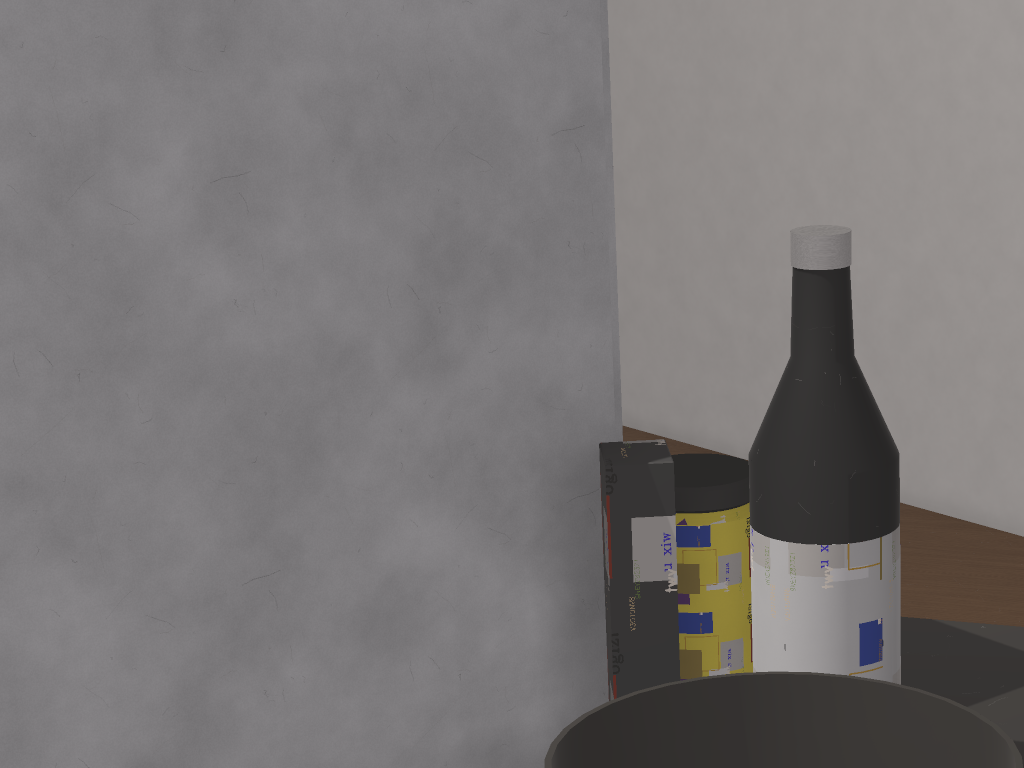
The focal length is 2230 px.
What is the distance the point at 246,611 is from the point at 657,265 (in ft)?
12.413

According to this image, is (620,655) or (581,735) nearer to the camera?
(581,735)

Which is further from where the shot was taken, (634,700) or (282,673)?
(282,673)

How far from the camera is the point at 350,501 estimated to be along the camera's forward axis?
3.641 ft

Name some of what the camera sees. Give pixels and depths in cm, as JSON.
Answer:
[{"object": "box", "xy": [639, 565], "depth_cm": 116.2}]

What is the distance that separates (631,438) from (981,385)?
0.993m

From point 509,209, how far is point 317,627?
0.233 meters

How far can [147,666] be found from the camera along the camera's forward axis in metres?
1.059

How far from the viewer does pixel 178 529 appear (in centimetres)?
105.6

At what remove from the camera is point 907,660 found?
1.354 m

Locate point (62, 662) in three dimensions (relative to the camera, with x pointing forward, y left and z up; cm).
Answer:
(103.2, 20.8, -12.9)

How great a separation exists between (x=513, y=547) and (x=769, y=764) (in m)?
0.201

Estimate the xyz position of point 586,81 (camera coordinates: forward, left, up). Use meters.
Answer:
(1.151, -0.039, 0.156)

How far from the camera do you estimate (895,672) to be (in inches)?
44.76

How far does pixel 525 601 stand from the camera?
3.889 feet

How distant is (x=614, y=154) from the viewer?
191.87 inches

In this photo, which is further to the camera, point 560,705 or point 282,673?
point 560,705

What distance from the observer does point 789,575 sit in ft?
3.650
